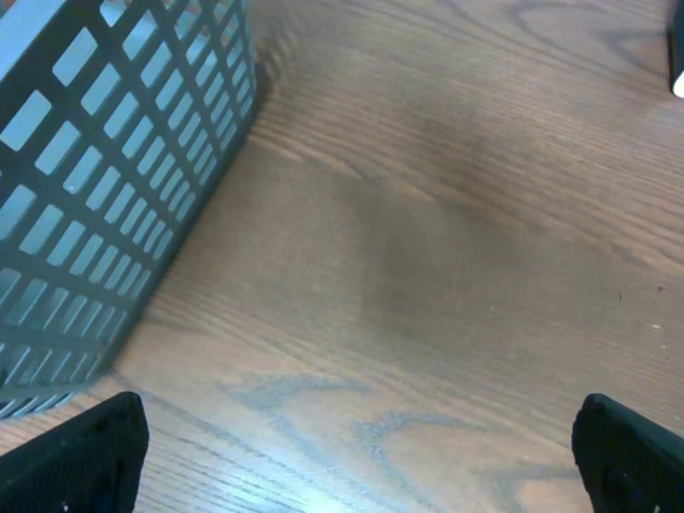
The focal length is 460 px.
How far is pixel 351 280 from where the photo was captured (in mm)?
413

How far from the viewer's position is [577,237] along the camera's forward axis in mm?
420

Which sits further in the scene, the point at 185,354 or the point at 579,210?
the point at 579,210

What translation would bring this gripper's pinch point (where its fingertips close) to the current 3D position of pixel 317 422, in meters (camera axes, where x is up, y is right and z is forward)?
(-0.102, -0.022, 0.283)

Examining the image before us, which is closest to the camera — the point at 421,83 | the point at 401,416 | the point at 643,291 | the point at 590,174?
the point at 401,416

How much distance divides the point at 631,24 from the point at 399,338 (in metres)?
0.43

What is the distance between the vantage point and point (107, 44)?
8.61 inches

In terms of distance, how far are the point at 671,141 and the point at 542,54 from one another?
0.16m

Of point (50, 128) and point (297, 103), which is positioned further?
point (297, 103)

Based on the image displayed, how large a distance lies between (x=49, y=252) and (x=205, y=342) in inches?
6.99

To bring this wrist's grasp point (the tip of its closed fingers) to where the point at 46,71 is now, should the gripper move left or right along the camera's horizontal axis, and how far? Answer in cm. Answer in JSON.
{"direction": "left", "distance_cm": 12.1}

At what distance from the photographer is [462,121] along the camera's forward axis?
0.46 meters

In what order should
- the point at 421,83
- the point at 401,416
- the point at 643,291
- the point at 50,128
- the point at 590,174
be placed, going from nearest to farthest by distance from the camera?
the point at 50,128 → the point at 401,416 → the point at 643,291 → the point at 590,174 → the point at 421,83

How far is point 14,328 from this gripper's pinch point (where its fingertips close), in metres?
0.23

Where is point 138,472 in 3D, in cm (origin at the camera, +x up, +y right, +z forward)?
(-4.7, -4.4, 10.1)

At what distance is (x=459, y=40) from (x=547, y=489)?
1.433ft

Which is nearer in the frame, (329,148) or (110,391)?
(110,391)

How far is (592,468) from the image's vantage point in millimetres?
86

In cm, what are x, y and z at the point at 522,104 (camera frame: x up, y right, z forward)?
(15.4, 18.3, 46.3)

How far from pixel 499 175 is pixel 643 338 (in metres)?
0.19

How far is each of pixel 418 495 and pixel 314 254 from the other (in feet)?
0.71

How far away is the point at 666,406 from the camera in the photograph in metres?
0.38

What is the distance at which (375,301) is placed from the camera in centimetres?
40.7

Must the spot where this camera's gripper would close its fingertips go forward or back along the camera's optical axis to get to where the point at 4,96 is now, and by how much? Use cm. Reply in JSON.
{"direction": "forward", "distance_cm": 7.7}

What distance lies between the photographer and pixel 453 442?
0.37 metres

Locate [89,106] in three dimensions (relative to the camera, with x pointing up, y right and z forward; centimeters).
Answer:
(7.2, -12.1, 22.5)

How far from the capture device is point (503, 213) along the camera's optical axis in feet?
1.41
